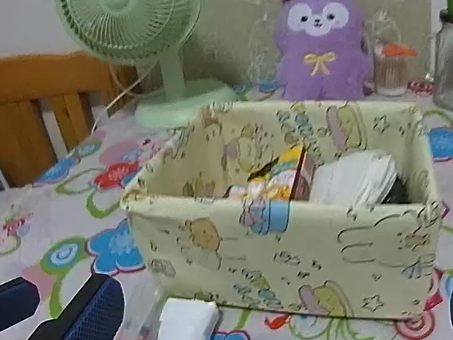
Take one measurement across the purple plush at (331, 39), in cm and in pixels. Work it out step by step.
Physical span ≈ 13.1 cm
Edge pixels: (277, 39), (364, 39)
Apparent span = 364 − 277 = 87 px
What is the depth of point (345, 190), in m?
0.256
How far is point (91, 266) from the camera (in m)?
0.327
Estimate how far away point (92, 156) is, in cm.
52.4
